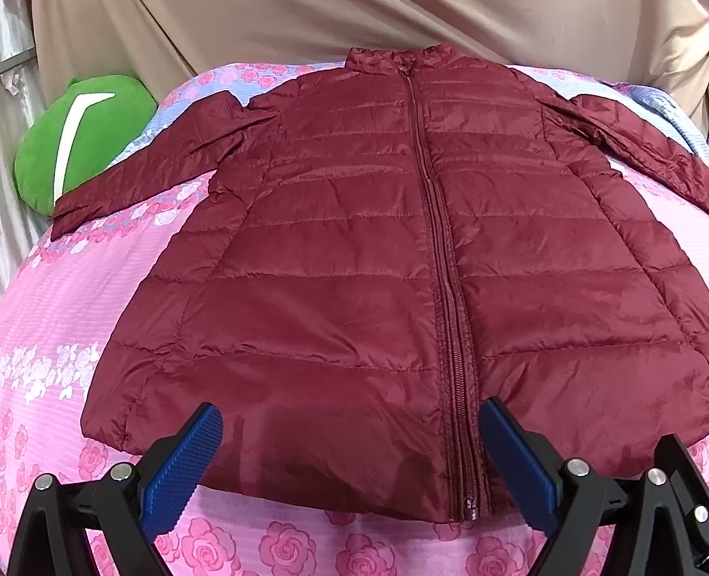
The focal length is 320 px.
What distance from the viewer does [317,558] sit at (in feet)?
0.377

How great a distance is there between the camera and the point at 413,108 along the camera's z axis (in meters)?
0.368

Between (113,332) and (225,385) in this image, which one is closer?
(225,385)

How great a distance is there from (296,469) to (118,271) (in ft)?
0.977

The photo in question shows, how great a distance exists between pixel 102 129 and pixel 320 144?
44.0cm

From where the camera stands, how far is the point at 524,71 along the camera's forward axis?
441 mm

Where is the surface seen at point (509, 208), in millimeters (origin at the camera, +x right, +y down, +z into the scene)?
(126, -67, 237)

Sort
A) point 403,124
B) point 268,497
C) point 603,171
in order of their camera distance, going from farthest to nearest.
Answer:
1. point 403,124
2. point 603,171
3. point 268,497

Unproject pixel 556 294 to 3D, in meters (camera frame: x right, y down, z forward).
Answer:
(0.126, 0.001, 0.174)

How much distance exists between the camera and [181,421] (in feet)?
0.452

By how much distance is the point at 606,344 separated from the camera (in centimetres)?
14.3

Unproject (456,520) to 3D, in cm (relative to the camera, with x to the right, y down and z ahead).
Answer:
(4.3, 9.6, 10.4)

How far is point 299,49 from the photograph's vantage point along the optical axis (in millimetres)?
478

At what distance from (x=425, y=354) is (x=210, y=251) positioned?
0.188 metres

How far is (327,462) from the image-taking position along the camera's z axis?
0.395ft

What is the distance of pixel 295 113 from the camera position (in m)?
0.404

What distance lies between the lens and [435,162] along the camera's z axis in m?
0.298

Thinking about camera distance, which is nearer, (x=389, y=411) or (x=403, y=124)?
(x=389, y=411)

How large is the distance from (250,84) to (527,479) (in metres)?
0.616

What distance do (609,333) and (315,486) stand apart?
7.05 inches

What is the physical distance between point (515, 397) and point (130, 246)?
0.391 metres

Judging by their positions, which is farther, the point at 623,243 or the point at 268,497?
the point at 623,243

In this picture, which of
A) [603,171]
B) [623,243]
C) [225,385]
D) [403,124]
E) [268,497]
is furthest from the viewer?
[403,124]
